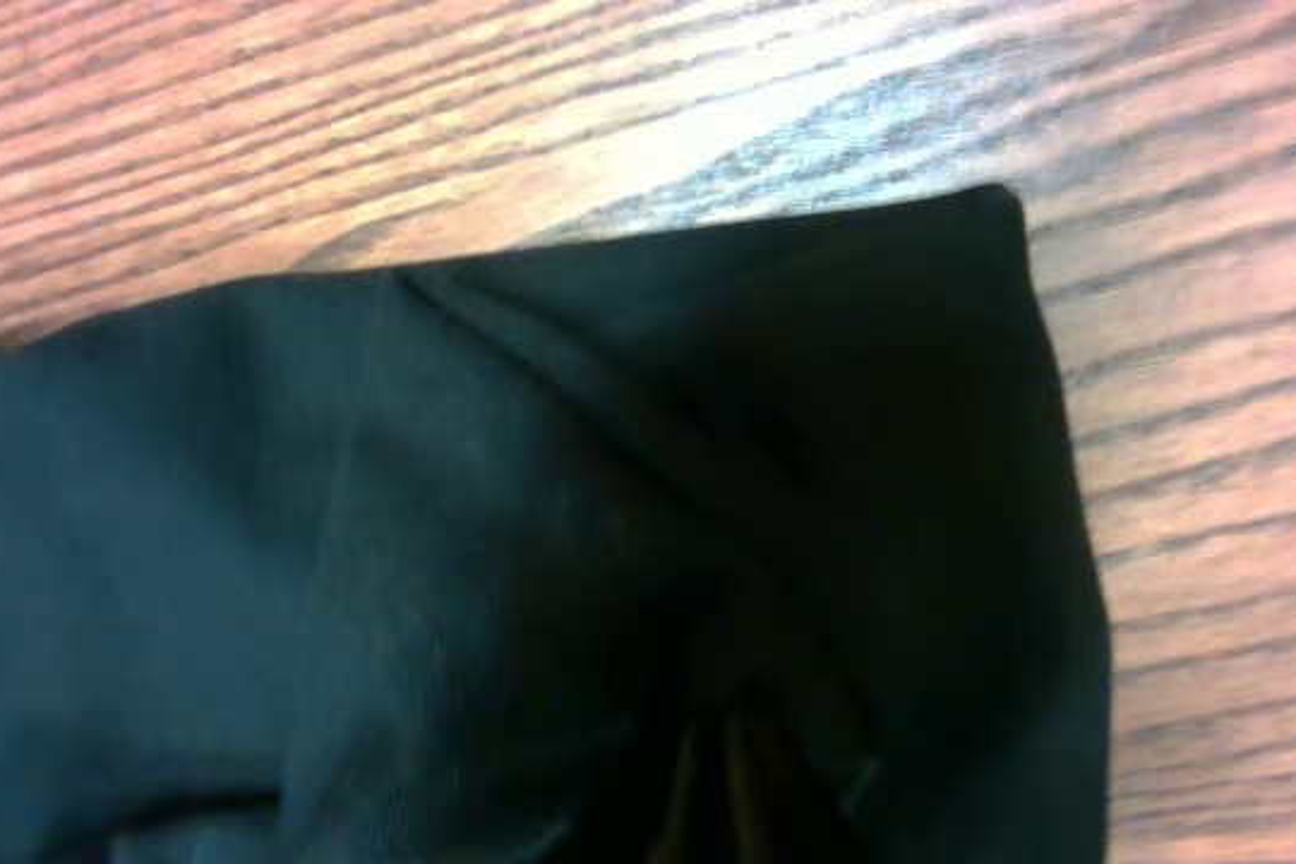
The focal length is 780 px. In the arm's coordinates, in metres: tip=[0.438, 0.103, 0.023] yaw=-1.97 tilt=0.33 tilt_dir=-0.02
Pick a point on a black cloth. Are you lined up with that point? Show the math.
Black cloth: pixel (404, 524)
Spot straight below the gripper: (732, 617)
Offset right in the image ≈ -0.058 m
Offset up in the image ≈ 0.012 m
Image right, in the arm's axes = (cos(yaw), sin(yaw)) = (cos(-1.97), sin(-1.97)) = (-0.389, -0.921)
Image up, in the arm's axes = (-sin(yaw), cos(yaw)) = (0.921, -0.389)
Move = offset right × image right + offset up × image up = -0.058 × (-0.389, -0.921) + 0.012 × (0.921, -0.389) = (0.034, 0.049) m
Target = tip + move = (0.438, 0.103) + (0.034, 0.049) = (0.472, 0.152) m
Length of the move = √(0.034² + 0.049²) = 0.060 m
Lined up (within 0.02 m)? 0.060 ≥ 0.02, so no
